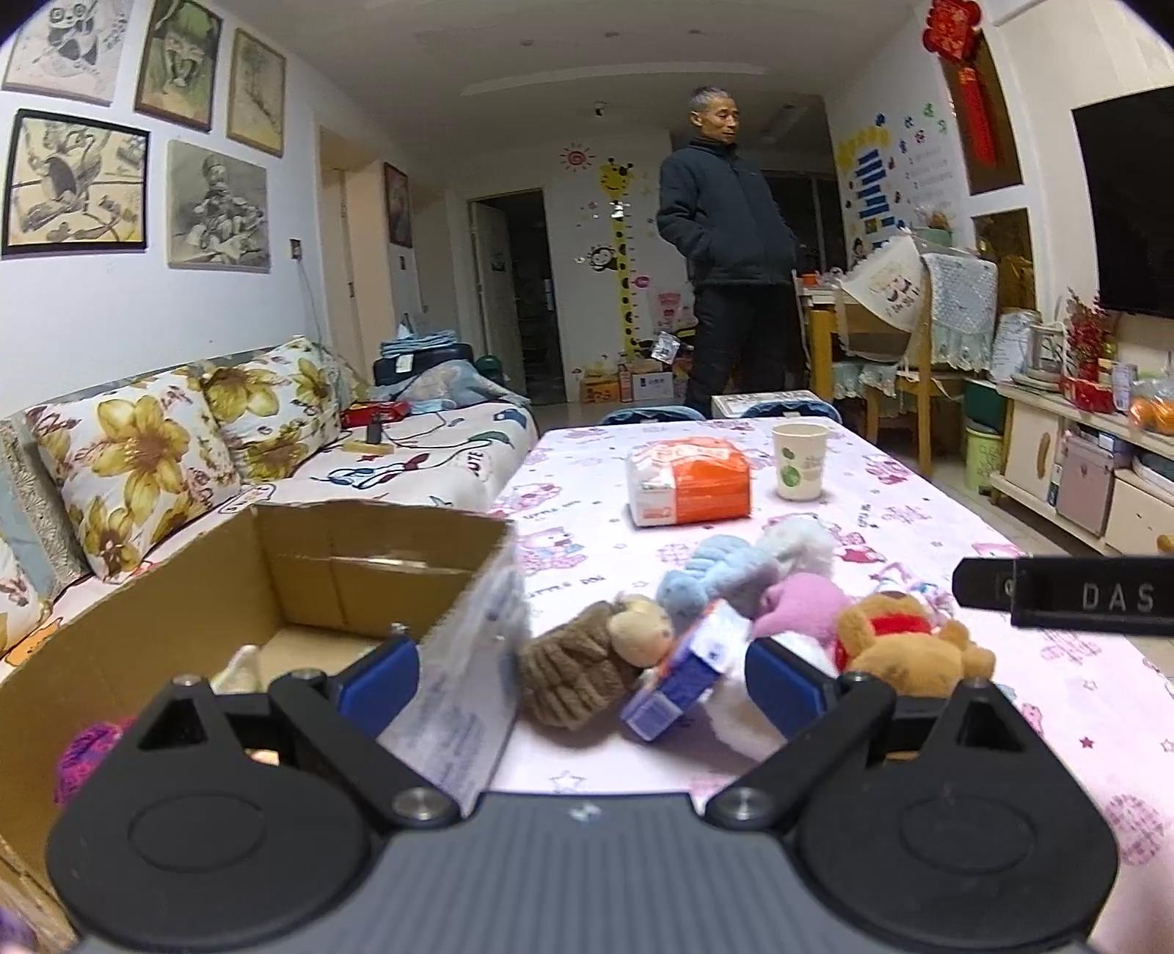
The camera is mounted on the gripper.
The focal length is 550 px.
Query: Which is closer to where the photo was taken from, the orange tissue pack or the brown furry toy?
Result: The brown furry toy.
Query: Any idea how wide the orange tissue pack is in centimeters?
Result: Around 12.0 centimetres.
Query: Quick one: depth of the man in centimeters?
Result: Around 161.9 centimetres.
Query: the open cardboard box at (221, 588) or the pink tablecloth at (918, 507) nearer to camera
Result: The open cardboard box.
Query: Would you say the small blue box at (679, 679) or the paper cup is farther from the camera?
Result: The paper cup.
